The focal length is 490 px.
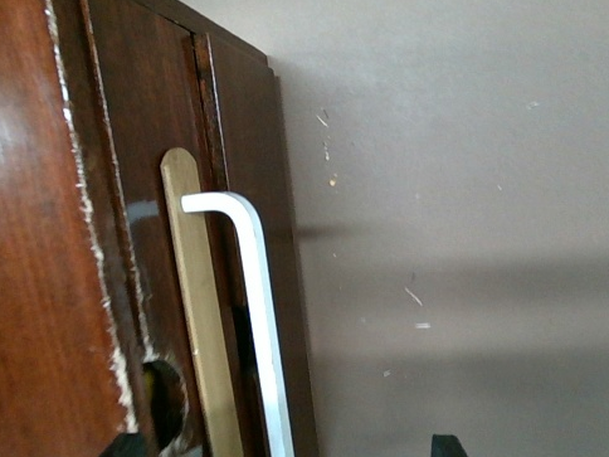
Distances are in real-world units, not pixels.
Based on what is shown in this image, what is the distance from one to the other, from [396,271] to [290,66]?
0.539 feet

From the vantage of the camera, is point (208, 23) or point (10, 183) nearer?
point (10, 183)

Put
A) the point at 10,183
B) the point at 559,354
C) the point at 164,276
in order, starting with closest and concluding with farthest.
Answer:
the point at 10,183 → the point at 164,276 → the point at 559,354

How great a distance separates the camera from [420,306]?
1.149 feet

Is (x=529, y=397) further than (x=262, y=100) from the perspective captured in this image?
Yes

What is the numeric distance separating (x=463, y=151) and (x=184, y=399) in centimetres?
23.7

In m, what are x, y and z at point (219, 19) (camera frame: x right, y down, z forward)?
(-0.061, -0.149, 0.361)

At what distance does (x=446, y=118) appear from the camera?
329 mm

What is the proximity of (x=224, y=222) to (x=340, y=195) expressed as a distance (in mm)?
127

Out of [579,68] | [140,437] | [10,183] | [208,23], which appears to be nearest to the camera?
[140,437]

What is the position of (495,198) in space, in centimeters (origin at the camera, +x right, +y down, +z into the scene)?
(12.9, -2.0, 32.7)

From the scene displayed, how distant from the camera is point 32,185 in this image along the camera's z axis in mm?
169

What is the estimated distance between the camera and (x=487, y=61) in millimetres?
318

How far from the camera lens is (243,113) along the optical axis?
0.28m

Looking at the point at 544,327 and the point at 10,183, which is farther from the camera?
the point at 544,327

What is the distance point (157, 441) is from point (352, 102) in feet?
0.82

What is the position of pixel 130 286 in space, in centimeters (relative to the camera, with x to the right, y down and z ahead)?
(-6.4, 2.1, 17.9)

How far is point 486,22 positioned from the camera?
12.43 inches

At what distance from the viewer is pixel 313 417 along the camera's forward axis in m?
0.38

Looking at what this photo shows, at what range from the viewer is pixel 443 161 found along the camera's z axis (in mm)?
333

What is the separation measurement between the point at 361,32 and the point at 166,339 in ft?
0.80

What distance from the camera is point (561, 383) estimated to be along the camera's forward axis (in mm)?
331

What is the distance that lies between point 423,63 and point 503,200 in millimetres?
106
